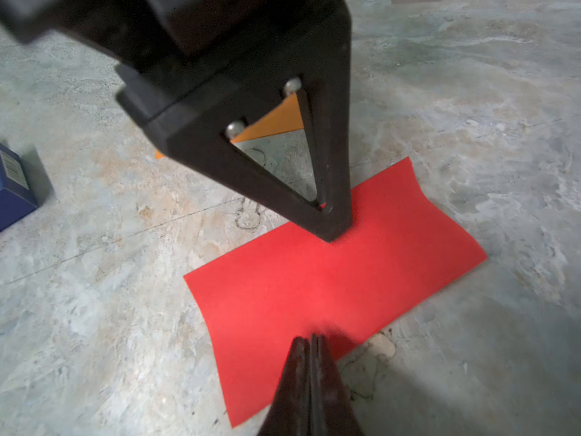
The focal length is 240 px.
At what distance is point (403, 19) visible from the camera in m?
0.215

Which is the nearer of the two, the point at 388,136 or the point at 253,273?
the point at 253,273

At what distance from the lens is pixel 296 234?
0.124 meters

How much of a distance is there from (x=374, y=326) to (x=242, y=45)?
0.102 m

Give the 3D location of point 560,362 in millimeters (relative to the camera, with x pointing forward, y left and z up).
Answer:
(84, -100, -50)

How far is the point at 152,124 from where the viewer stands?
0.216 feet

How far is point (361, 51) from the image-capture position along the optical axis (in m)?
0.198

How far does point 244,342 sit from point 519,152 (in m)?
0.171

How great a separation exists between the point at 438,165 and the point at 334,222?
73 mm

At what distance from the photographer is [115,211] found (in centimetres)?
15.4

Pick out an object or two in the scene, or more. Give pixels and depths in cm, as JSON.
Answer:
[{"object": "table", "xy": [516, 112], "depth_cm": 14.4}, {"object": "red paper", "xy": [327, 291], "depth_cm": 10.8}]

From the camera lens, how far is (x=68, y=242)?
0.486 ft

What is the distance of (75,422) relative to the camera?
0.101 m

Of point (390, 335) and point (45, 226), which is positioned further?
point (45, 226)

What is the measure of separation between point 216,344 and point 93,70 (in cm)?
28.4

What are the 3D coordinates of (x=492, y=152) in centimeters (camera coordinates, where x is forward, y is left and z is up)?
(13.2, -11.6, 3.5)

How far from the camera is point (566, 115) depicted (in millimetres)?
137

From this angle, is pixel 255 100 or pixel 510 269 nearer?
pixel 255 100
